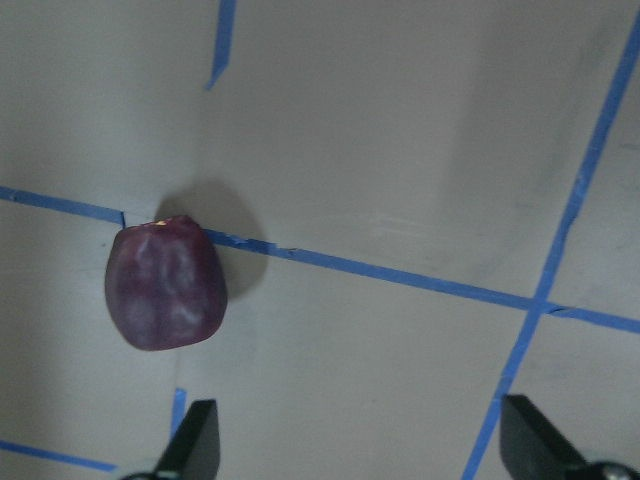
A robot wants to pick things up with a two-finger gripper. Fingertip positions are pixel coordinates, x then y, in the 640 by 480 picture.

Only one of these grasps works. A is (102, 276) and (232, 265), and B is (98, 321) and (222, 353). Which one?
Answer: A

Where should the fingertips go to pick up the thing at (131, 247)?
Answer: [[102, 276], [233, 269]]

